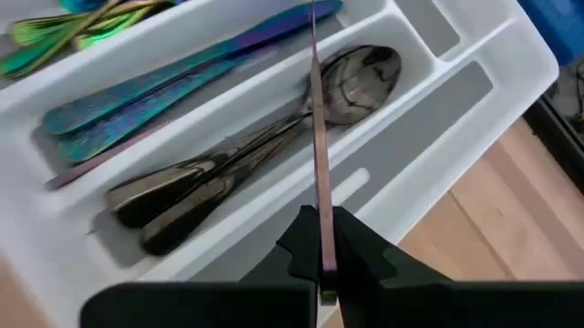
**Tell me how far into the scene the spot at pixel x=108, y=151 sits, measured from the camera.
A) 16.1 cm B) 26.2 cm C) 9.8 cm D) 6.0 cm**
A

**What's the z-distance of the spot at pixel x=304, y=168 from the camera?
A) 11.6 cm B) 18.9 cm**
B

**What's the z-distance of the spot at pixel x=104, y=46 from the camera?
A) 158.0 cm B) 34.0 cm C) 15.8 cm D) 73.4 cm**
C

